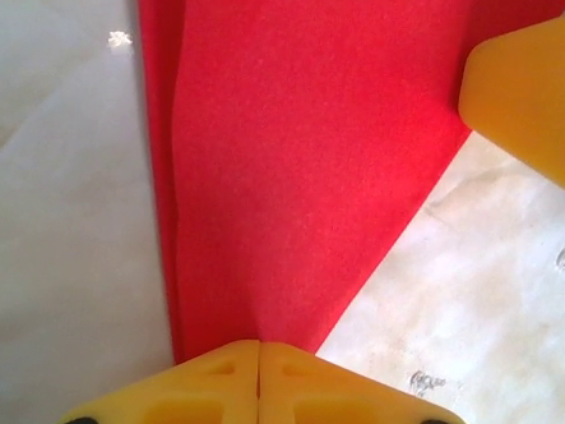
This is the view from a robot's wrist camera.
How do I get my jaws over to the red paper sheet @ (299, 42)? Need all three directions. Give it in centimeters. Tell me briefly.
Answer: 0.6 cm right, 5.7 cm up and 1.3 cm forward in the hand's frame.
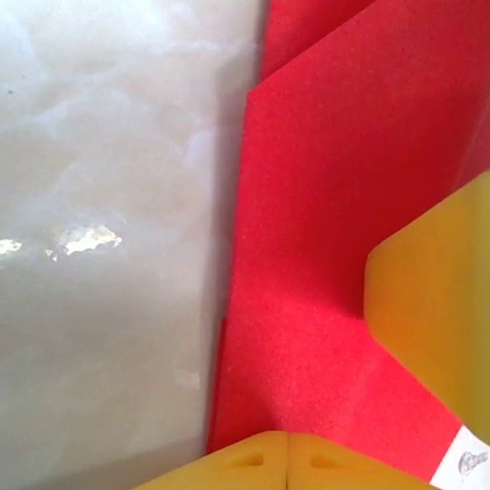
How do I get my jaws over to the red paper sheet @ (389, 94)? Need all three directions. Give it in centimeters. Tell me briefly.
Answer: 2.1 cm right, 5.6 cm up and 4.5 cm forward in the hand's frame.
